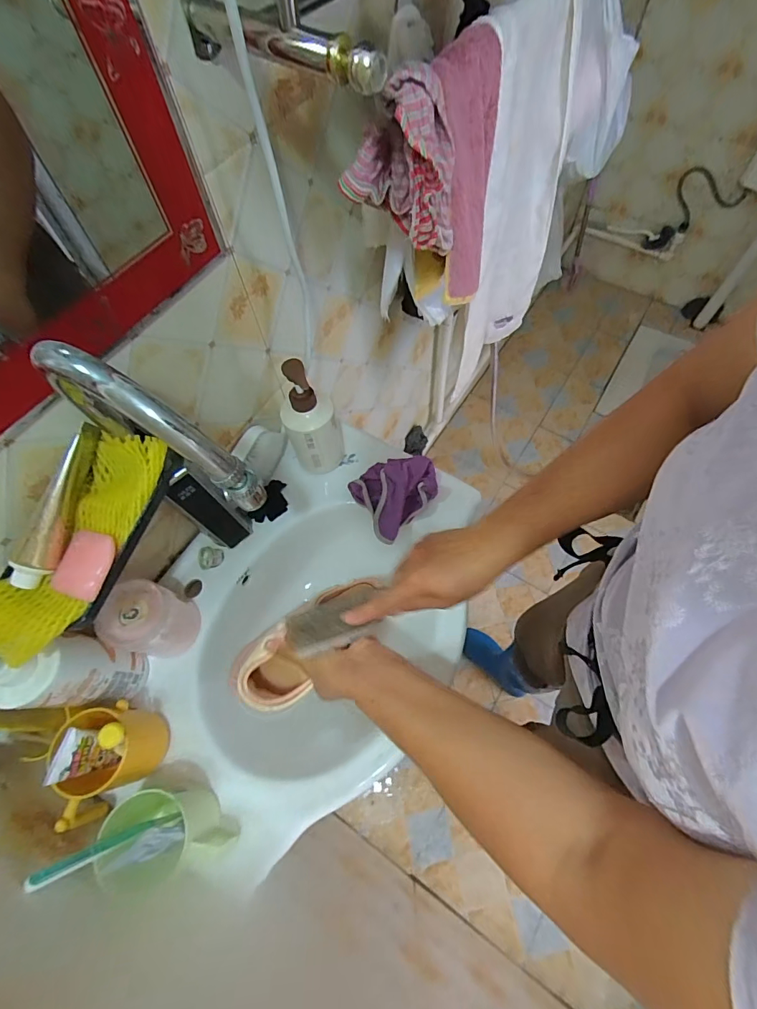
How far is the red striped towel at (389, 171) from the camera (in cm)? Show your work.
Opposite edges: (421, 63), (418, 250)
Actual size across the line of sight ≈ 17.6 cm
Size in the image = √((421 − 418)² + (250 − 63)²) = 187 px
Focal length ≈ 440 px
Distance = focal length × actual size / size in the image = 440 × 17.6 / 187 = 41.4 cm
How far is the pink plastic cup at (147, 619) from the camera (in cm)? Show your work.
Opposite edges: (94, 621), (201, 621)
Actual size across the line of sight ≈ 13.8 cm
Size in the image = 201 − 94 = 107 px
Distance = focal length × actual size / size in the image = 440 × 13.8 / 107 = 56.7 cm
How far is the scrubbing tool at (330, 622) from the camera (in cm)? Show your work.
Opposite edges: (285, 624), (379, 588)
Actual size across the line of sight ≈ 10.5 cm
Size in the image = √((379 − 285)² + (624 − 588)²) = 101 px
Distance = focal length × actual size / size in the image = 440 × 10.5 / 101 = 45.7 cm
